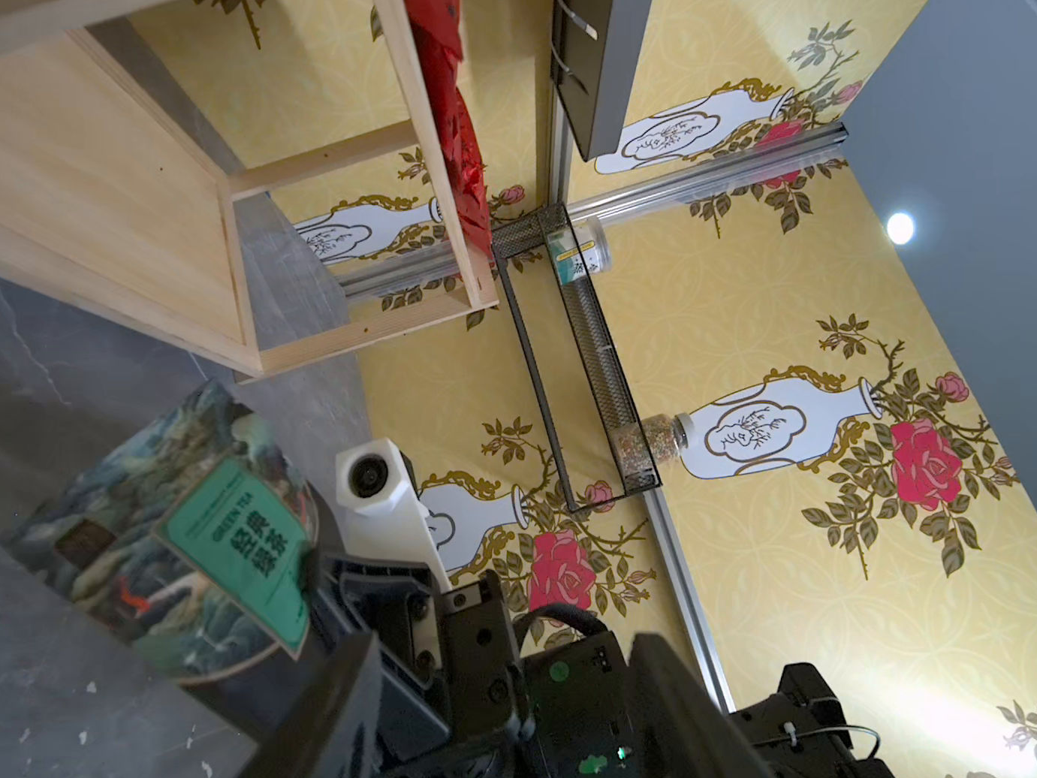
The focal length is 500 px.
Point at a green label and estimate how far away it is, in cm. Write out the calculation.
Position in the image: (229, 526)
Endpoints: (226, 591), (294, 517)
Span in the image = sqrt((294 - 226)^2 + (591 - 517)^2) = 100 px
Physical span: about 2.8 cm
Depth = focal length * physical span / span in the image = 500 * 2.8 / 100 = 14.0 cm
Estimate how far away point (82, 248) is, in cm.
26.4
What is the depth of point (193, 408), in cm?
15.7
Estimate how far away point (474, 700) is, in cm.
18.9
